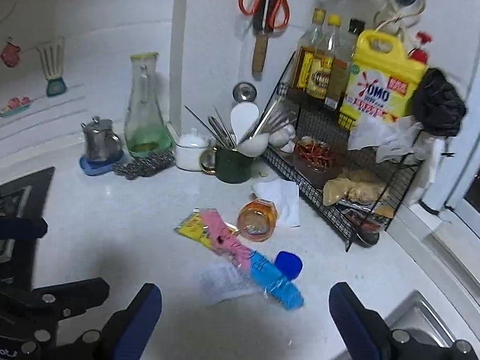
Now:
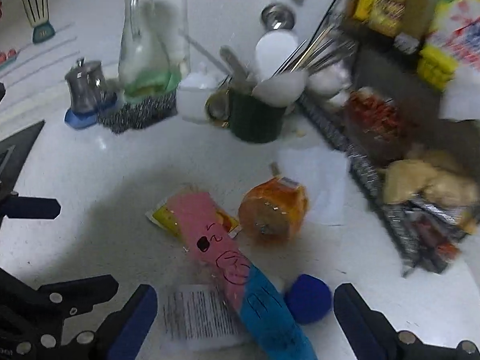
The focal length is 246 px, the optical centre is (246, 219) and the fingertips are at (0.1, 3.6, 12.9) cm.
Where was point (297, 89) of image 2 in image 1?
[263, 144]
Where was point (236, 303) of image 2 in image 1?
[246, 270]
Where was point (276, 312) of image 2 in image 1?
[272, 267]
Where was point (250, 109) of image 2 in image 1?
[231, 159]
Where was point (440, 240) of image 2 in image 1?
[362, 221]
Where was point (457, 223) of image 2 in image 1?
[373, 209]
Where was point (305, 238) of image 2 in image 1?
[278, 235]
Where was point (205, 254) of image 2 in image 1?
[222, 245]
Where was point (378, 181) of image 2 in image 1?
[319, 196]
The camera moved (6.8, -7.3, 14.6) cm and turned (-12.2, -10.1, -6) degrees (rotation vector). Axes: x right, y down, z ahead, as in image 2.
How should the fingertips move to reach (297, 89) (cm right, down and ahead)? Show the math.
In image 1: (263, 144)
Lens distortion: too large to triangulate
Estimated depth ≈ 25.1 cm
Right of the camera ≈ 5.8 cm
Down from the camera ≈ -15.1 cm
Offset = (right, down, depth) − fingertips = (5.8, -15.1, 25.1) − (0.1, 3.6, 12.9) = (5.7, -18.7, 12.2) cm
Between the fingers? no
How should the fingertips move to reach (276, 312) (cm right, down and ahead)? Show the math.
In image 1: (272, 267)
Lens distortion: small
Without the rotation = (272, 267) rotated by (12.2, 10.1, 6) degrees = (314, 219)
Disparity in y = 219 − 312 = -93 px
Pixels from centre = 219 − 219 = 0 px
Depth = (focal length × move down − pixels from centre × move ahead) / disparity = (246 × (-7.3) − 0 × 14.6) / (-93) = (-1795.8 − 0) / (-93) = -1795.8 / (-93) = 19.3 cm
Right of the camera ≈ 2.5 cm
Down from the camera ≈ 7.8 cm
Offset = (right, down, depth) − fingertips = (2.5, 7.8, 19.3) − (0.1, 3.6, 12.9) = (2.4, 4.2, 6.4) cm
Between the fingers? no
